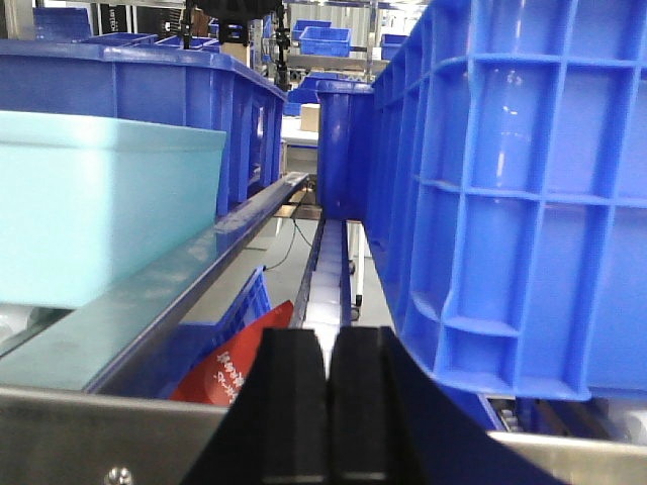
Of the point at (426, 136) and the point at (161, 154), the camera is farther from the point at (161, 154).
Of the point at (234, 70) and the point at (309, 403), the camera is farther from the point at (234, 70).
In camera coordinates, the point at (576, 382) has a depth of 203 mm.
The point at (582, 44) has a depth from the camera of 182 mm.
From the viewpoint of this photo, the point at (519, 194) is 190 mm away.
Taking depth into account, the point at (519, 194) and the point at (582, 44) are 57 mm apart.
The distance from the point at (576, 382) to the point at (234, 70) is 394 mm.
